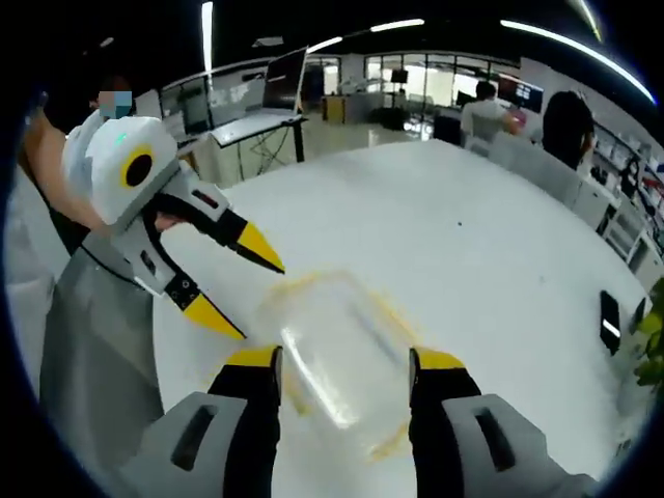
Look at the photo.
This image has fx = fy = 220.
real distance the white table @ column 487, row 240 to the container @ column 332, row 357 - 35.3cm
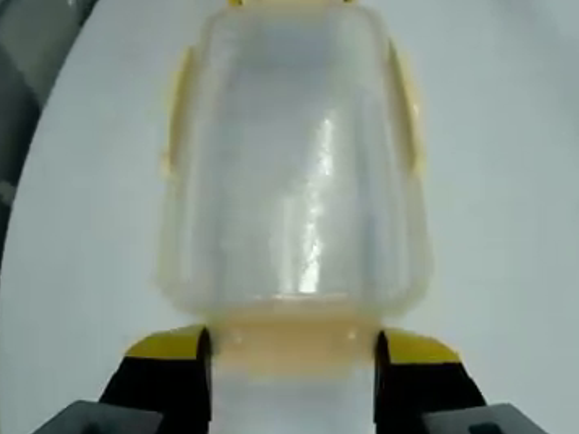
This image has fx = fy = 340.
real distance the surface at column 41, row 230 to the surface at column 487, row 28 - 49.8cm
